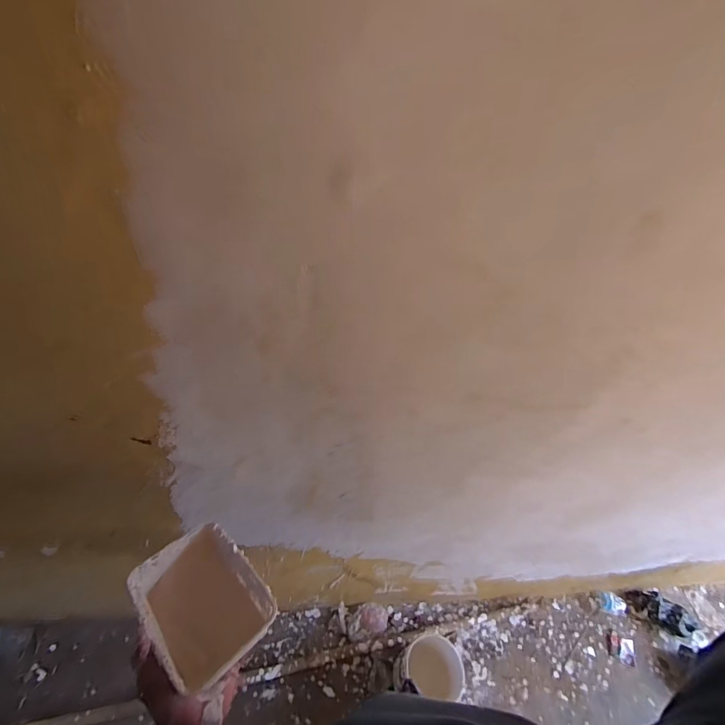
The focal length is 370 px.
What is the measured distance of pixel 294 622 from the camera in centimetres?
123.5

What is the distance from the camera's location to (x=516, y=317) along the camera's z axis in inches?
17.82

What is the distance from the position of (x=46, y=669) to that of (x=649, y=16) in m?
1.75

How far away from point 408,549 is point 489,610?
0.63m

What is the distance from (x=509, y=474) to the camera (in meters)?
0.71

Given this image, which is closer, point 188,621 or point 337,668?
point 188,621

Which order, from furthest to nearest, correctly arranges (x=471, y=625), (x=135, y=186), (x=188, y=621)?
(x=471, y=625), (x=188, y=621), (x=135, y=186)

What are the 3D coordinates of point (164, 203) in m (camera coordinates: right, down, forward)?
(-0.177, -0.142, 0.329)

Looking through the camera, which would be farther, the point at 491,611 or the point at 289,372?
the point at 491,611

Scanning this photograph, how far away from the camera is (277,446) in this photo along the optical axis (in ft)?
1.96

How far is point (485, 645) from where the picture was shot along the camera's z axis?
4.193 feet

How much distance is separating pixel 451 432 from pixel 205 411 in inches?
15.15

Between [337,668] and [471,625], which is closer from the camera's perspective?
[337,668]

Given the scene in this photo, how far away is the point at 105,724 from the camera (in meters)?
1.00

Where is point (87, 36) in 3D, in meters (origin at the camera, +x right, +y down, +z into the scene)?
(-0.181, -0.215, 0.243)

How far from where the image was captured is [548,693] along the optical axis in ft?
4.05

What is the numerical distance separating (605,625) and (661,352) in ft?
4.68

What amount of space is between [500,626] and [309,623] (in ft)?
2.28

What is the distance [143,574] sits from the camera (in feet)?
1.55

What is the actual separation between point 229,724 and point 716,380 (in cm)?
141.6

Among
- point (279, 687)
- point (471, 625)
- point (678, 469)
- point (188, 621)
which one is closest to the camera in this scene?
point (188, 621)

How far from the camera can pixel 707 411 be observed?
0.61 meters

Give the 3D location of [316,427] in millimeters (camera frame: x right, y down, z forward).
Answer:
(-72, 102, 573)
